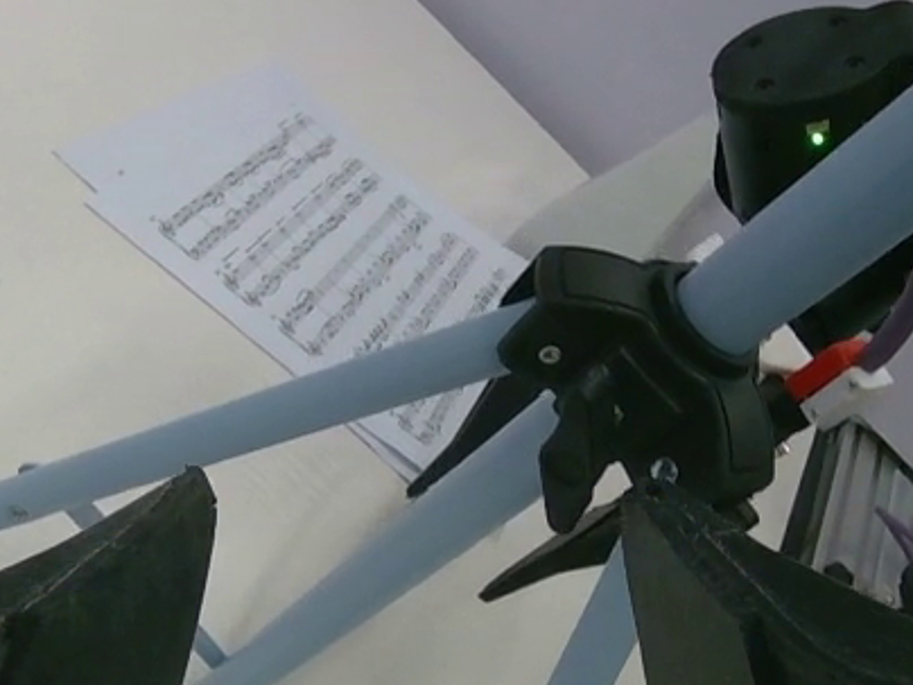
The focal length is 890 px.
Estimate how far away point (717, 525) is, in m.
0.116
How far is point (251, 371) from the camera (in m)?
0.481
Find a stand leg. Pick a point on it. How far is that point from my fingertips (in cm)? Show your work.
Where the fingertips would meet: pixel (420, 500), depth ~ 14.9 cm
Stand leg: pixel (493, 484), depth ~ 22.0 cm
Forward = object depth - fingertip depth = 22.0 - 14.9 = 7.1 cm
Right of the fingertips ~ 1.5 cm
Down from the fingertips ~ 0.5 cm
Total distance = sqrt(forward**2 + right**2 + down**2) = sqrt(7.1**2 + 1.5**2 + 0.5**2) = 7.3 cm
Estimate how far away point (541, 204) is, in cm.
74.0
